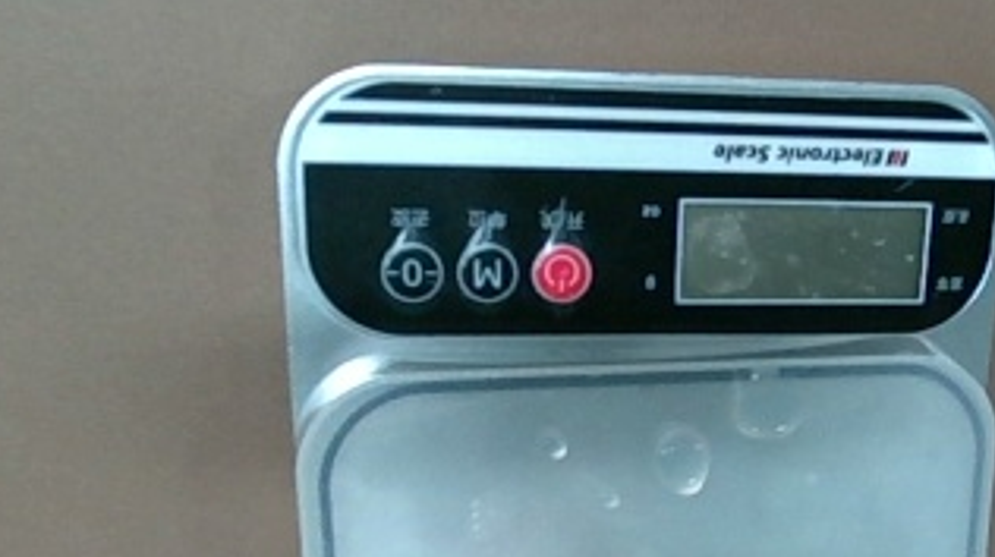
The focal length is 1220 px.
Sanity check: how long is the little screen seen at (x=804, y=250) really (centimetres)? Round it. Number only.
5
width of the little screen seen at (x=804, y=250) (centimetres)? Round it. Number only.
2
Give me the depth of the red button seen at (x=562, y=269). In centimetres, please. Round it. Number only.
24
Let me check the distance from the scale seen at (x=647, y=501) to the little screen seen at (x=804, y=250). In centimetres, please. Round it. Number only.
6
